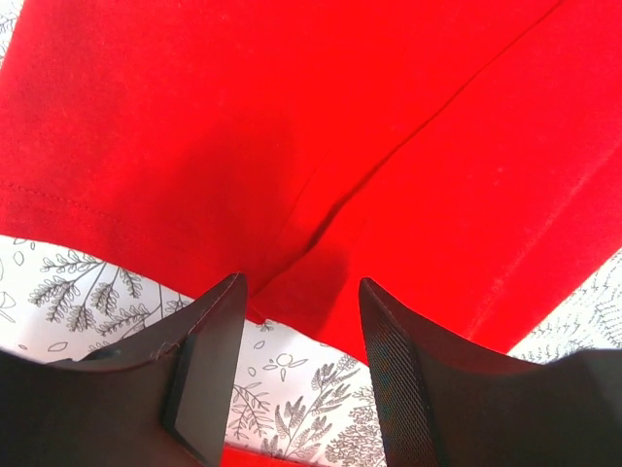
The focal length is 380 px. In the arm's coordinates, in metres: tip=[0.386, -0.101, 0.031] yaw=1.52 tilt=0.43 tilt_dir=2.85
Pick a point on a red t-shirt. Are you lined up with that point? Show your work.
Red t-shirt: at (309, 146)
Going straight down, the gripper lands at: (297, 267)
Gap right in the image ≈ 0.004 m
Gap up in the image ≈ 0.051 m
Image right, in the arm's axes = (cos(yaw), sin(yaw)) = (cos(1.52), sin(1.52)) = (0.051, 0.999)
Image up, in the arm's axes = (-sin(yaw), cos(yaw)) = (-0.999, 0.051)
Move = gap right × image right + gap up × image up = 0.004 × (0.051, 0.999) + 0.051 × (-0.999, 0.051) = (-0.051, 0.007) m
Target = tip + move = (0.386, -0.101) + (-0.051, 0.007) = (0.335, -0.094) m
Distance to move = √((-0.051)² + 0.007²) = 0.051 m
Lined up (within 0.02 m)? 0.051 ≥ 0.02, so no
